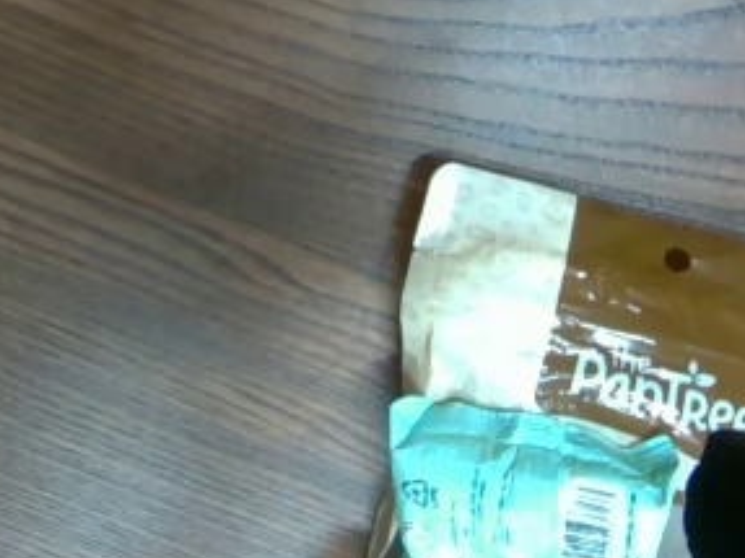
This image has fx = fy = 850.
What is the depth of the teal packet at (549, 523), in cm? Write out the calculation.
Actual span ≈ 7.3 cm
Edges: (401, 516), (662, 529)
Span in the image = √((662 − 401)² + (529 − 516)²) = 261 px
Distance = focal length × actual span / span in the image = 850 × 7.3 / 261 = 23.8 cm
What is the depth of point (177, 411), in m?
0.291
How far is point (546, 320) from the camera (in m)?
0.244
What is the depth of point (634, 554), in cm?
22.9
